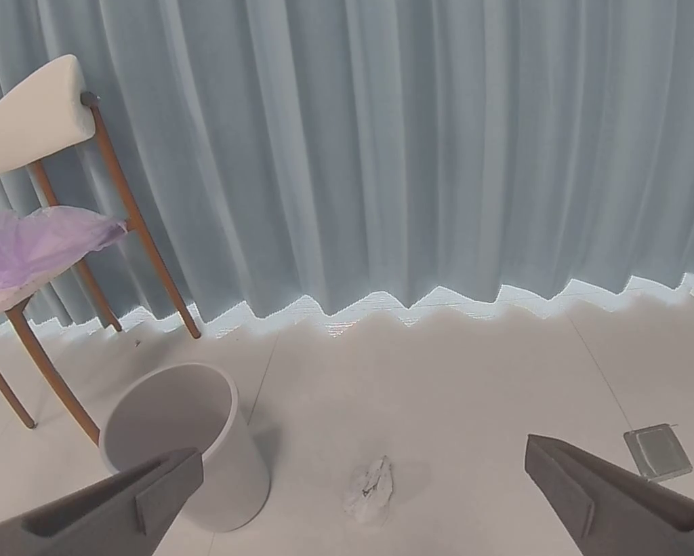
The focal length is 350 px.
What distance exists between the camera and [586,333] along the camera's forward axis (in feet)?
2.590

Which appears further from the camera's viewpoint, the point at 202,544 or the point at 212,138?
the point at 212,138

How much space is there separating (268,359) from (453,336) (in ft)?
1.585

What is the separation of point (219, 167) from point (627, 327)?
3.645ft

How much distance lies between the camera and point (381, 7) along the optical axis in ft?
1.862

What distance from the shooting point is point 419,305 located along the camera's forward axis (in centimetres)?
100.1

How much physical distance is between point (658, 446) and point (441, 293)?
67.8 cm

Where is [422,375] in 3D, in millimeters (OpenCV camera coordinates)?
(173, 224, 775)

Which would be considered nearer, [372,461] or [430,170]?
[372,461]

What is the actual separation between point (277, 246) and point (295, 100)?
389 millimetres

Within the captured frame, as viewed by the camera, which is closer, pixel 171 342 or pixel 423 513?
pixel 423 513

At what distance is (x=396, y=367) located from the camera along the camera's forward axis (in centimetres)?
80.8

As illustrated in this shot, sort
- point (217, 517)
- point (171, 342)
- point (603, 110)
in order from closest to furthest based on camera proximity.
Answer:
point (217, 517) → point (603, 110) → point (171, 342)

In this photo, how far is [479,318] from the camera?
911 mm

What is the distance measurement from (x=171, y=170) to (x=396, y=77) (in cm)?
57.0

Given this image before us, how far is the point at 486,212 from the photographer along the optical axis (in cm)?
78.2

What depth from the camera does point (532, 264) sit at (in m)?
0.862

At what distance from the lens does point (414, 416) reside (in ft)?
2.240

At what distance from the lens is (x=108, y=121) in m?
0.709

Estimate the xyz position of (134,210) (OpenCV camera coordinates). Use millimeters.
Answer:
(-519, -164, 776)

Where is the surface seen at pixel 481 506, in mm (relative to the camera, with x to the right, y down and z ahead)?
(223, 385, 500)

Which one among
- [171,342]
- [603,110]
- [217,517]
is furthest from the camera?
[171,342]

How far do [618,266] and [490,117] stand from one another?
0.572m
